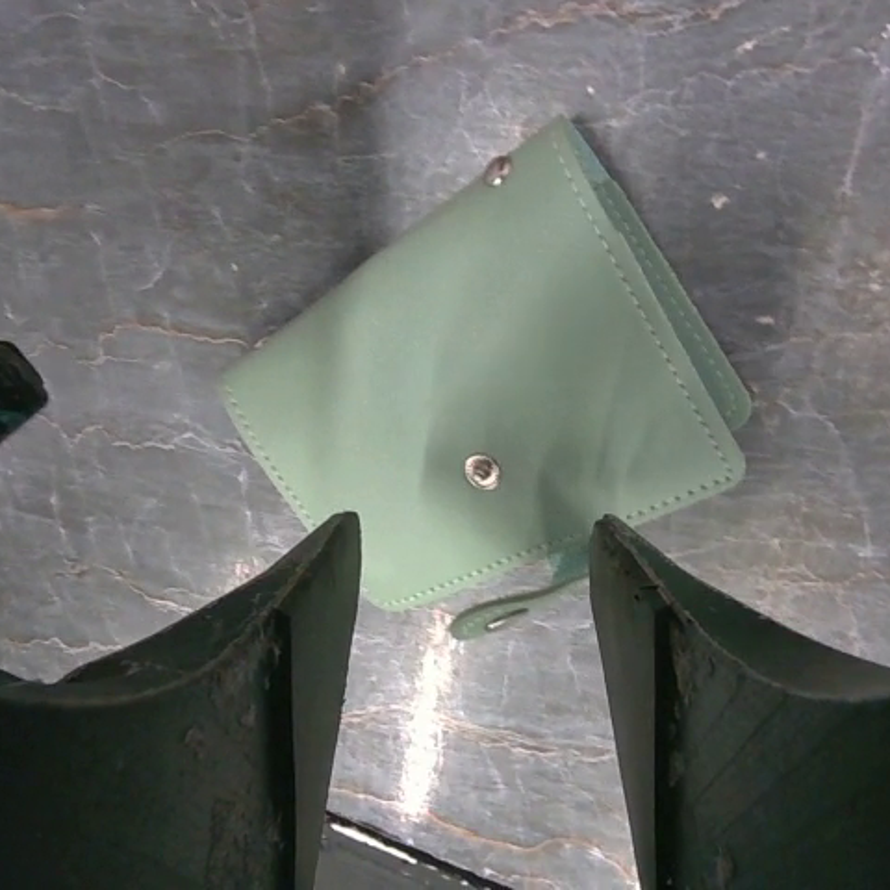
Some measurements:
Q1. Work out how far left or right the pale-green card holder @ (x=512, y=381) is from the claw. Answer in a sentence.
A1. To line the gripper up with the pale-green card holder @ (x=512, y=381), it needs to move 0.4 in right.

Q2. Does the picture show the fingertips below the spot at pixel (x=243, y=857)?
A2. No.

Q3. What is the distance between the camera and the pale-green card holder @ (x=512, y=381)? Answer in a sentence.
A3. The pale-green card holder @ (x=512, y=381) appears at a camera distance of 6.2 in.

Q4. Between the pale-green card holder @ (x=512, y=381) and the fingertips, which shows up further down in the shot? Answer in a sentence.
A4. In the shot, the fingertips appear further down.

